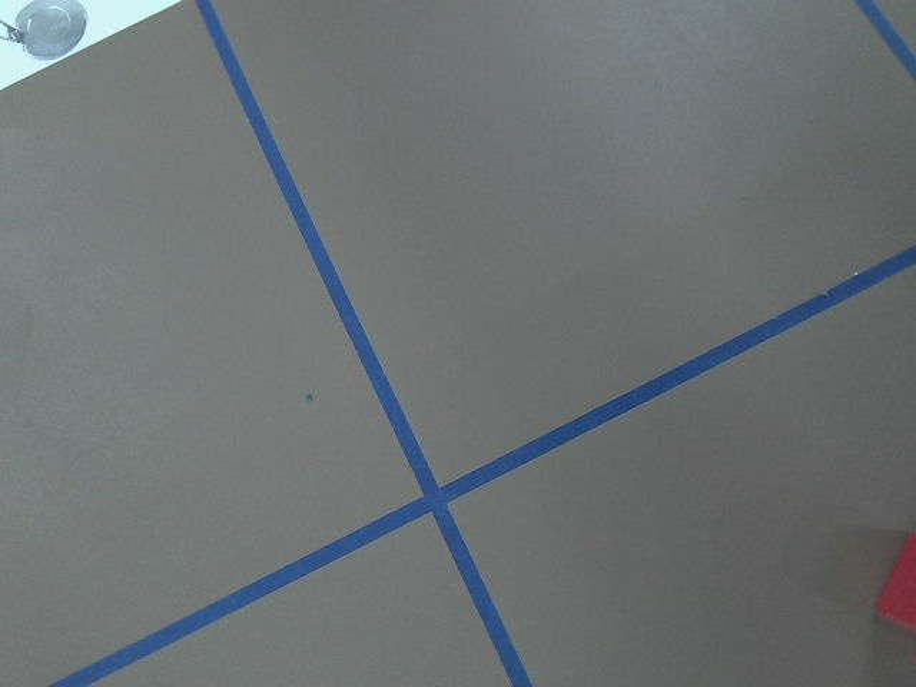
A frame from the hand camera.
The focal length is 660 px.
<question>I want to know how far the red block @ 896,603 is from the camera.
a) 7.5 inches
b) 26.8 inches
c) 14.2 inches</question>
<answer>c</answer>
